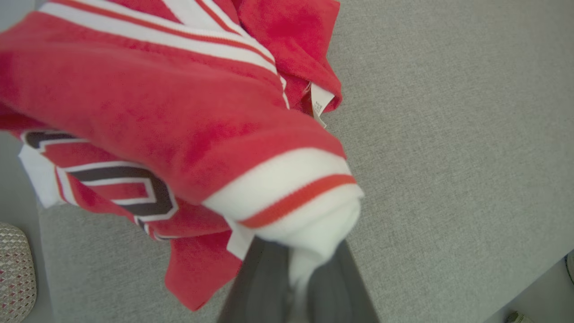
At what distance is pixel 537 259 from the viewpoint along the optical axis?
0.595ft
